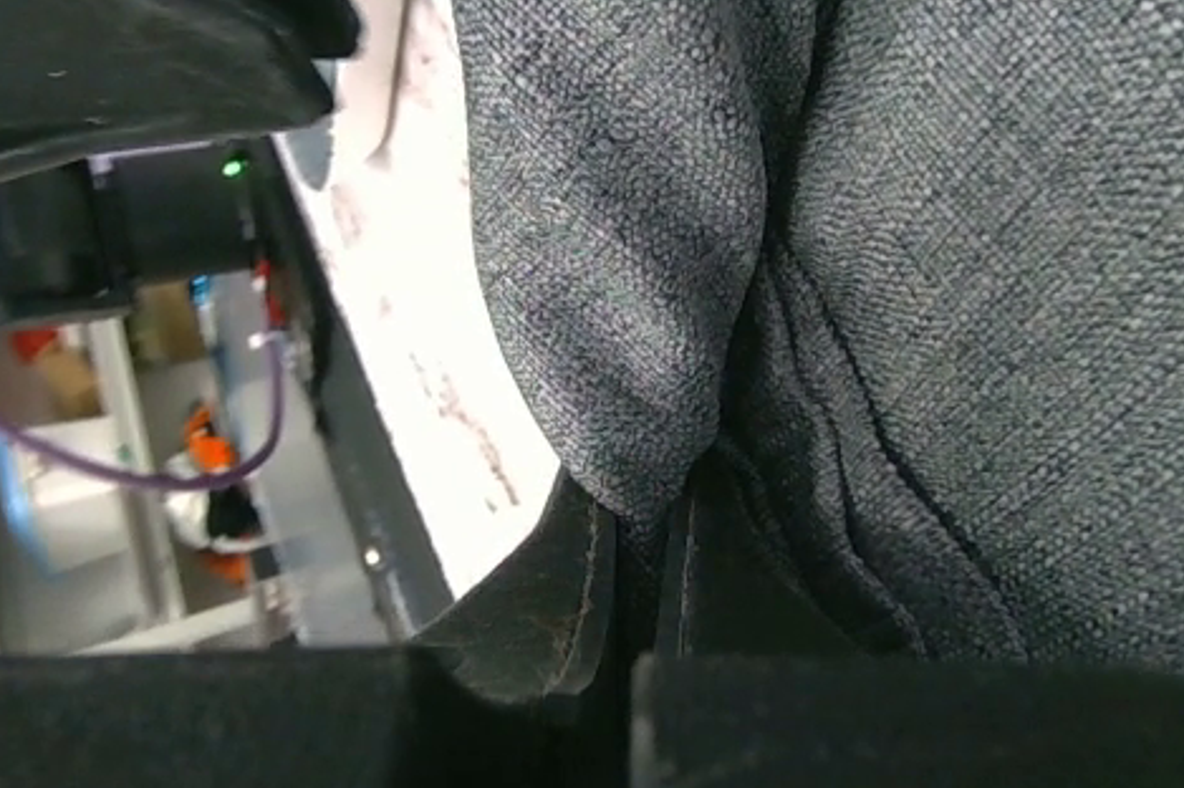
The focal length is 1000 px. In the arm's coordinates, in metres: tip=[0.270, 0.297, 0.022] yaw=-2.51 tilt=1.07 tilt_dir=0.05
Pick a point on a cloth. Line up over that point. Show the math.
Cloth: at (983, 114)
Going straight down, the gripper lands at: (721, 448)
Offset right in the picture ≈ 0.048 m
Offset up in the picture ≈ 0.057 m
Picture right, in the arm's axes = (cos(yaw), sin(yaw)) = (cos(-2.51), sin(-2.51)) = (-0.807, -0.590)
Picture up, in the arm's axes = (-sin(yaw), cos(yaw)) = (0.590, -0.807)
Move = offset right × picture right + offset up × picture up = 0.048 × (-0.807, -0.590) + 0.057 × (0.590, -0.807) = (-0.005, -0.074) m
Goal = tip + move = (0.270, 0.297) + (-0.005, -0.074) = (0.265, 0.223) m
Length of the move = √((-0.005)² + (-0.074)²) = 0.074 m
Lined up to begin with (within 0.02 m)? 0.074 ≥ 0.02, so no
